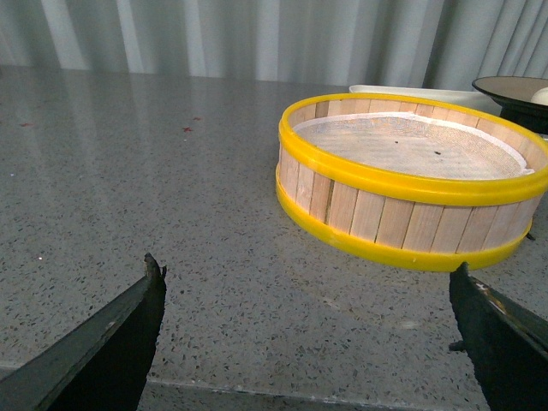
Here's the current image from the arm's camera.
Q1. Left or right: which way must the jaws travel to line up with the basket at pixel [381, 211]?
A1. Right

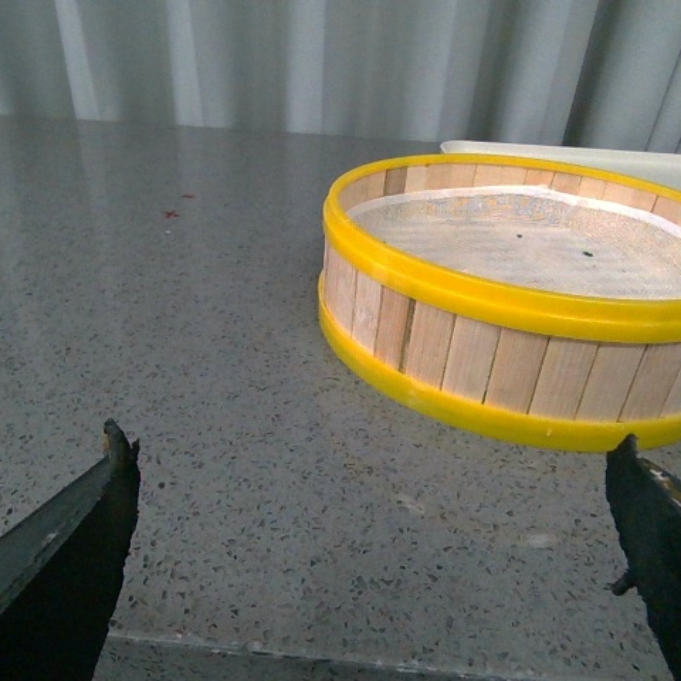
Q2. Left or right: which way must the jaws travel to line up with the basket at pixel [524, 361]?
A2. Right

